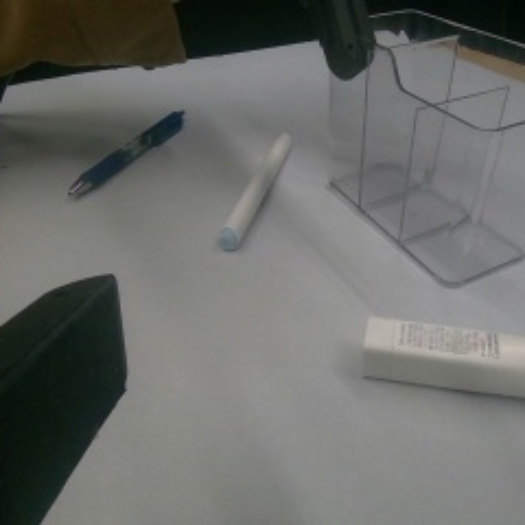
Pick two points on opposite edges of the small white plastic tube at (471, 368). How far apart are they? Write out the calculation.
True span ≈ 2.4 cm
Opposite edges: (469, 391), (477, 330)
Span in pixels = √((477 − 469)² + (391 − 330)²) = 62 px
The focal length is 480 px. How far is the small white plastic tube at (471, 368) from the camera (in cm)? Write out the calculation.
Distance from the camera = focal length × true span / span in pixels = 480 × 2.4 / 62 = 18.6 cm
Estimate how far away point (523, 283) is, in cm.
24.8
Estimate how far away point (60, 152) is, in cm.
38.6
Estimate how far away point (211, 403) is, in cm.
19.4
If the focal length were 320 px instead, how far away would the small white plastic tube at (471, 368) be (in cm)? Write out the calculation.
Distance from the camera = focal length × true span / span in pixels = 320 × 2.4 / 62 = 12.4 cm
